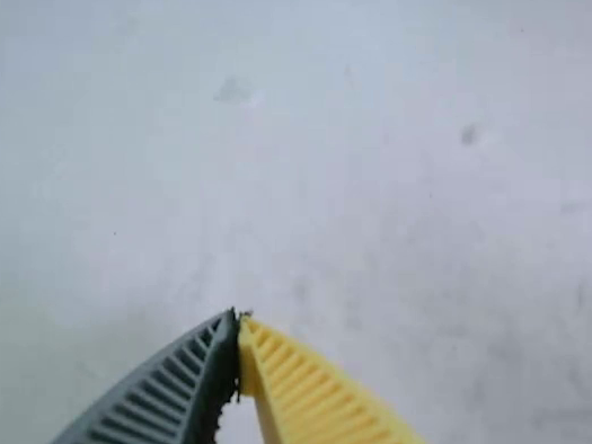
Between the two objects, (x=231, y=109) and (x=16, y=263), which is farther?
(x=231, y=109)

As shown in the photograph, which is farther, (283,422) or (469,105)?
(469,105)

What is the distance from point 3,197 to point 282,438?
0.23 meters

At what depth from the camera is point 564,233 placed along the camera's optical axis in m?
0.24

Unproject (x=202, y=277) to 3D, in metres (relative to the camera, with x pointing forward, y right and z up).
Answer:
(0.227, -0.042, -0.025)

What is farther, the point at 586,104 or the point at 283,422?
the point at 586,104

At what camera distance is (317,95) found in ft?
0.99

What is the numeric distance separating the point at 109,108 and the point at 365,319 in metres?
0.20

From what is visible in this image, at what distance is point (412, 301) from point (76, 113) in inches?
8.66

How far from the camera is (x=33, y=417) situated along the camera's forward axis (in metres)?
0.19

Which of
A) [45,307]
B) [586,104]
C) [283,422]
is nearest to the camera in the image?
[283,422]

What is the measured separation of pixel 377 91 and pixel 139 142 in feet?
0.46

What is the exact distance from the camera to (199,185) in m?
0.26

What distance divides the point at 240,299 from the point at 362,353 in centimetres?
5.6

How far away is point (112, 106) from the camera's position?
30.0 cm

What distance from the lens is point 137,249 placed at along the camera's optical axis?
23.7cm

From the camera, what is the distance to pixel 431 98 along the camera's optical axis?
296 mm

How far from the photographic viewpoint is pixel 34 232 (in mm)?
245

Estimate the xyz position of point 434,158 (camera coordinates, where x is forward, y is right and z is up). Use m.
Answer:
(0.268, 0.072, 0.033)

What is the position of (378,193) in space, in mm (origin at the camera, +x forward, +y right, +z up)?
(254, 41, 14)

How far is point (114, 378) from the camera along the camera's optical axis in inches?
7.86

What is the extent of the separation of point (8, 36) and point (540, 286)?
1.202ft

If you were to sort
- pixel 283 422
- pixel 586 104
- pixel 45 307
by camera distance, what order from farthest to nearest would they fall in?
pixel 586 104
pixel 45 307
pixel 283 422
